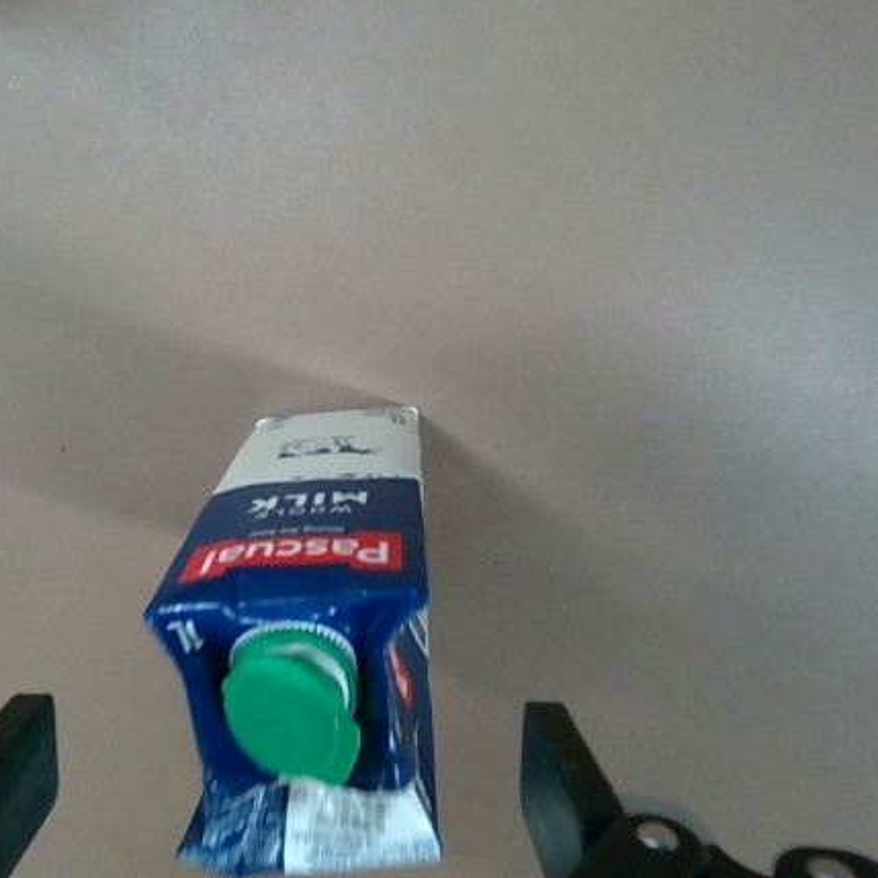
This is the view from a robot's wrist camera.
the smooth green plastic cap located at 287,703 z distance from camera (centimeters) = 18
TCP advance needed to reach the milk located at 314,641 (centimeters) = 2
